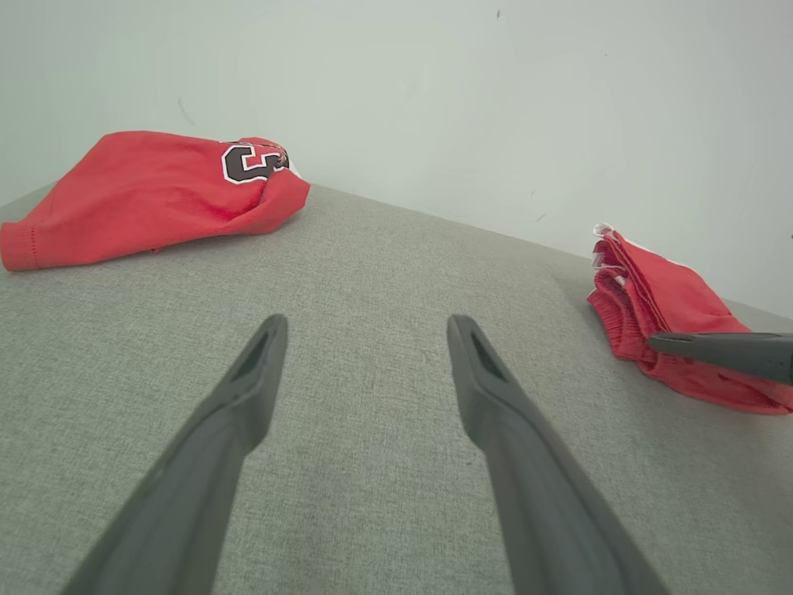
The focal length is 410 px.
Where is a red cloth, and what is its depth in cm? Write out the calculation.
Position in the image: (159, 191)
Edge pixels: (33, 209), (288, 166)
Apparent size = √((288 - 33)² + (209 - 166)²) = 259 px
Physical size ≈ 18.7 cm
Depth = focal length · physical size / apparent size = 410 · 18.7 / 259 = 29.6 cm
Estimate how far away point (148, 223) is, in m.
0.269
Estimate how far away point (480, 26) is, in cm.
50.7
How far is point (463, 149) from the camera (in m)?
0.584
